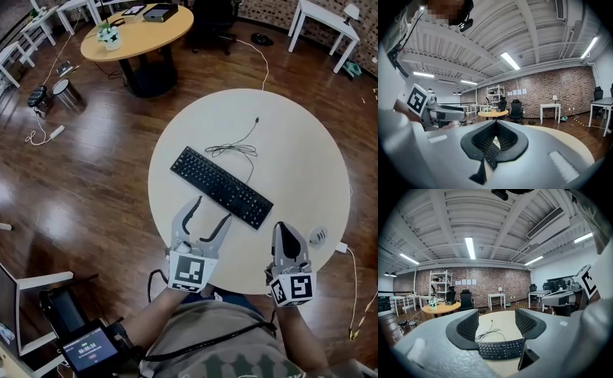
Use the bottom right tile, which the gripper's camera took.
Q1. Give the depth of the surface at column 513, row 280 relative to the camera.
A1. 12.1 feet

Q2. In this picture, how far from the camera is the surface at column 540, row 306?
A2. 7.0 feet

Q3. depth of the surface at column 452, row 303
A3. 3.6 feet

Q4. Assess if the surface at column 481, row 324 is at a larger distance from the camera than the surface at column 479, row 289. True or false?
A4. false

Q5. Is the surface at column 507, row 241 farther from the camera than the surface at column 456, row 290, or is it the other way around?
A5. the surface at column 456, row 290

